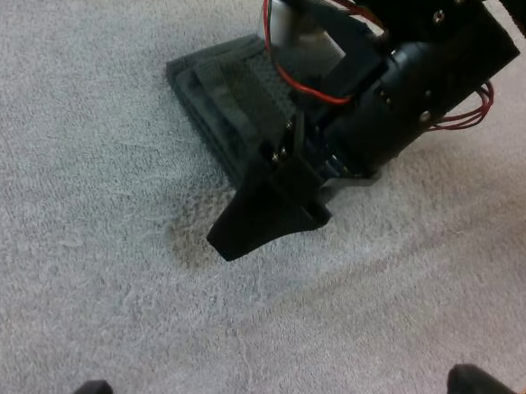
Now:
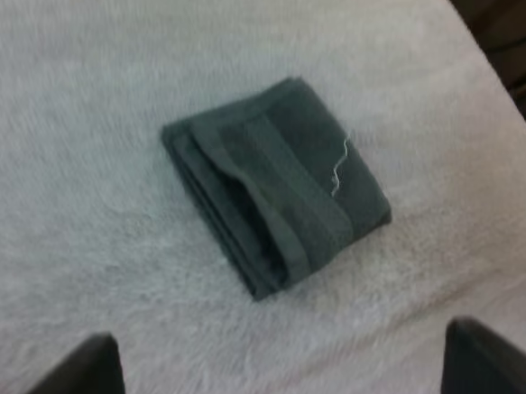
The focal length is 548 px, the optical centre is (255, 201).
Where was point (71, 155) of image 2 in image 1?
[79, 91]
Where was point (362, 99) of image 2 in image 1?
hidden
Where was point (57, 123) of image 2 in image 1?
[63, 61]
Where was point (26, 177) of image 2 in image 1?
[36, 111]
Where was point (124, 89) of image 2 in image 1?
[127, 28]
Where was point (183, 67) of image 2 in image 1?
[186, 5]
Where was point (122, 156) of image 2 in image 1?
[128, 92]
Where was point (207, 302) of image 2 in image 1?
hidden
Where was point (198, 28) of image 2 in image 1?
out of view
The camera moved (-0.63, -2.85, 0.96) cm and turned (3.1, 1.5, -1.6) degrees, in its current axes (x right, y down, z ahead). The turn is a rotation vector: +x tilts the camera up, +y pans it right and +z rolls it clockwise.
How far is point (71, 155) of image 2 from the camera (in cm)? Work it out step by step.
In image 1: (79, 91)
Lens distortion: small
With the camera's turn undone = (79, 91) rotated by (-3.1, -1.5, 1.6) degrees = (68, 116)
Parallax in y = 116 - 155 = -39 px
Pixels from centre = 116 - 201 = -85 px
Depth = (focal length * move down - pixels from centre * move ahead) / parallax = (548 * (-2.85) - (-85) * 0.96) / (-39) = (-1561.8 - (-81.6)) / (-39) = -1480.2 / (-39) = 38.0 cm
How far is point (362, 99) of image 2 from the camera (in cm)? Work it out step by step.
In image 1: hidden, so can't triangulate
Estimated depth ≈ 49.5 cm
